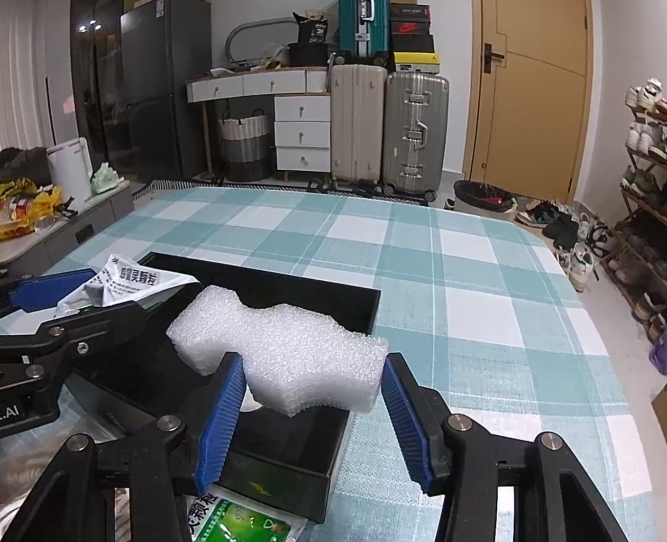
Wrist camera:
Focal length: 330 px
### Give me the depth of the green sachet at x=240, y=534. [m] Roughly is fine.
around 0.12 m

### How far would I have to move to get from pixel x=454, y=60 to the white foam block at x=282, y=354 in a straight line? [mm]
around 2343 mm

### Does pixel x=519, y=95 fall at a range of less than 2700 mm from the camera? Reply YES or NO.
YES

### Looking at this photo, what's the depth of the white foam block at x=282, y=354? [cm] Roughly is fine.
around 11 cm

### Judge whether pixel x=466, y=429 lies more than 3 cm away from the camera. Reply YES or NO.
YES

